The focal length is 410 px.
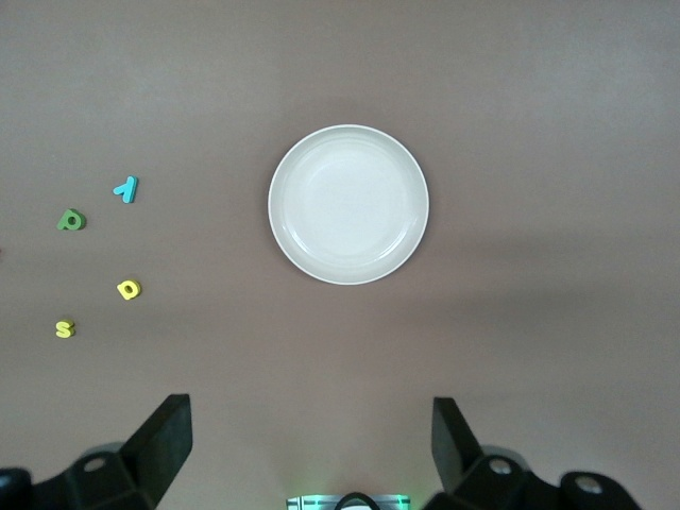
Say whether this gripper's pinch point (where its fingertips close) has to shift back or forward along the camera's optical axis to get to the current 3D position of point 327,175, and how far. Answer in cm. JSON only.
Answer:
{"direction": "forward", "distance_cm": 35.6}

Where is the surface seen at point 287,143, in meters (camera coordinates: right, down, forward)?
(-0.069, -0.141, 0.514)

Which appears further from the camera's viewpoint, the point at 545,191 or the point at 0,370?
the point at 0,370

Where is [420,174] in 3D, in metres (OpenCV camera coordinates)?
(0.094, -0.100, 0.500)

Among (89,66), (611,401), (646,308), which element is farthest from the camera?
(611,401)

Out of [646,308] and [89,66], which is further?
[646,308]

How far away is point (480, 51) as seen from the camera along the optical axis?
1.596 ft

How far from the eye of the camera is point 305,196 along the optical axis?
0.526 m

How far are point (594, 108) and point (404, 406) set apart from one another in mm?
471

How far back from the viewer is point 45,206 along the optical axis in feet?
1.756

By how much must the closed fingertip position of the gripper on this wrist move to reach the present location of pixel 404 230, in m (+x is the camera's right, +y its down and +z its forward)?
(0.090, -0.094, 0.367)

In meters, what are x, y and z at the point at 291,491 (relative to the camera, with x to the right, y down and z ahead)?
(-0.081, 0.373, 0.648)

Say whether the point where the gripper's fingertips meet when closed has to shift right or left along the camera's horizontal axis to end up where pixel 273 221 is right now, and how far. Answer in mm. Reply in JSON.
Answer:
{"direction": "left", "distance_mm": 76}

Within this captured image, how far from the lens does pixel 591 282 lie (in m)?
0.556

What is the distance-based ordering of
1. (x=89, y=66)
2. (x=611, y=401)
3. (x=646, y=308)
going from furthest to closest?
(x=611, y=401) > (x=646, y=308) > (x=89, y=66)

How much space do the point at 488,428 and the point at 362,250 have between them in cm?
33.8

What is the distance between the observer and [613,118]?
19.84 inches

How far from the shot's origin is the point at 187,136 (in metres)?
0.513

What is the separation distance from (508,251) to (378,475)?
39.7 centimetres

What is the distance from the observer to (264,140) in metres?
0.513

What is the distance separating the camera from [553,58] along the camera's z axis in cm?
48.8

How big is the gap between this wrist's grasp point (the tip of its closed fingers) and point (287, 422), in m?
0.495

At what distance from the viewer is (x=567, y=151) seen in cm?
51.4

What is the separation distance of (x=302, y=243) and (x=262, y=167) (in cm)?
10.9

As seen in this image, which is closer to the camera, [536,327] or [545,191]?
[545,191]

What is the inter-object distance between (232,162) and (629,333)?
593mm

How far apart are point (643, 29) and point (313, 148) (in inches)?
16.21
